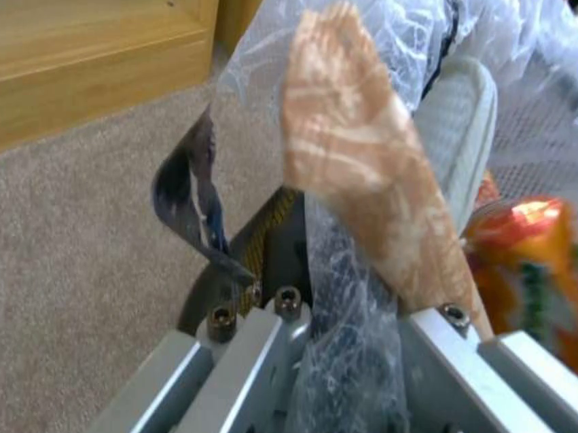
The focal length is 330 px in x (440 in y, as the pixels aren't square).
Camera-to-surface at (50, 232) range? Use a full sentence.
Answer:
In camera coordinates, the surface at (50, 232) has a depth of 432mm.
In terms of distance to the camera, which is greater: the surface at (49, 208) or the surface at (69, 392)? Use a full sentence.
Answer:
Between the surface at (49, 208) and the surface at (69, 392), the more distant from the lens is the surface at (49, 208).
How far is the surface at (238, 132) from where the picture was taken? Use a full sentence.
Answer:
The picture puts the surface at (238, 132) at a depth of 694mm.
